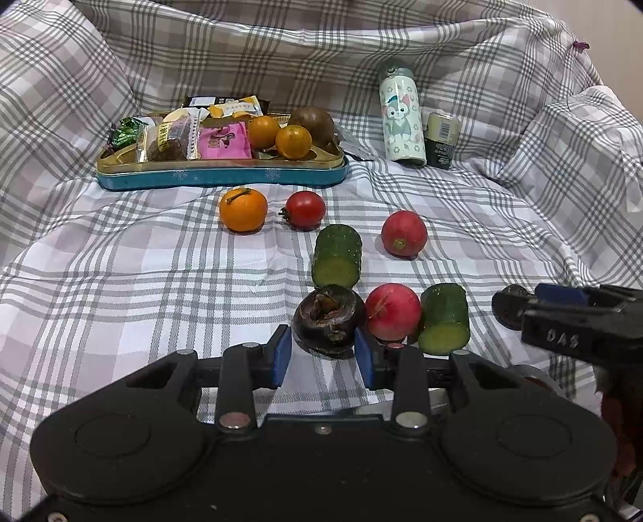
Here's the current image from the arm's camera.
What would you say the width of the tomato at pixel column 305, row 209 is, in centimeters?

3.5 centimeters

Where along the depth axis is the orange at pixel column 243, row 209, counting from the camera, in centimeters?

23.8 centimeters

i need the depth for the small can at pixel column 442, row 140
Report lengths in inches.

17.4 inches

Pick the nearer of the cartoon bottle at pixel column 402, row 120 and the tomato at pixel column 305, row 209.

the tomato

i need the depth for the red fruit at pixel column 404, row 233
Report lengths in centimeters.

24.5 centimeters

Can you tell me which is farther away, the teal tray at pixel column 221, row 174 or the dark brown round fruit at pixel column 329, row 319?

the teal tray

